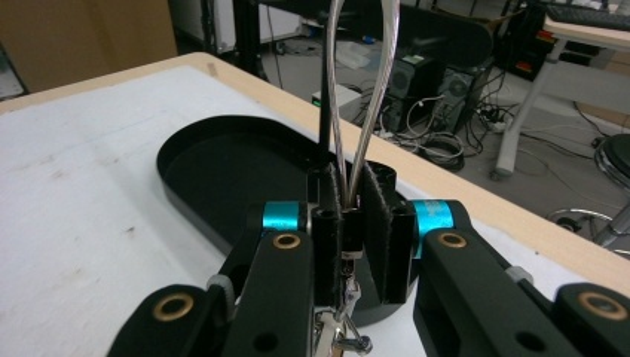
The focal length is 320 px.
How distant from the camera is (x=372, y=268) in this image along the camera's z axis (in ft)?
0.296

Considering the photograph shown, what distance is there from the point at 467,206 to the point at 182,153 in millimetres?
329

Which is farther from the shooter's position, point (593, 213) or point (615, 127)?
point (615, 127)

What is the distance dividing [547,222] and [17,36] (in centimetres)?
180.5

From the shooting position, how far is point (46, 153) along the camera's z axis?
14.23 inches

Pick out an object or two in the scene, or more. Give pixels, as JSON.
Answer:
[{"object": "clear looped cord", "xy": [361, 95]}]

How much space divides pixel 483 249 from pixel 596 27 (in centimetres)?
139.2

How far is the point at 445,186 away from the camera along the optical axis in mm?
386

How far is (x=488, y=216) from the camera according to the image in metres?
0.352

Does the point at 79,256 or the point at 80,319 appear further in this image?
the point at 79,256

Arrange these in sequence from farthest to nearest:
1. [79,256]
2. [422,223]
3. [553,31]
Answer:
[553,31]
[79,256]
[422,223]

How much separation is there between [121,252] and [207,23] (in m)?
1.040

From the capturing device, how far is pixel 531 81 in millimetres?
2326

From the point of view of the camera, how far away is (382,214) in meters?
0.081

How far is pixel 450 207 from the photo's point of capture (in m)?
0.083

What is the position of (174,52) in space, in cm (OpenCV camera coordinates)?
(-73.2, -65.6, 168.2)

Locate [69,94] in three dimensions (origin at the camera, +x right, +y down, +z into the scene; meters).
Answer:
(-0.363, -0.124, 0.474)

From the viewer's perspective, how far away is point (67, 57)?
140.0 cm
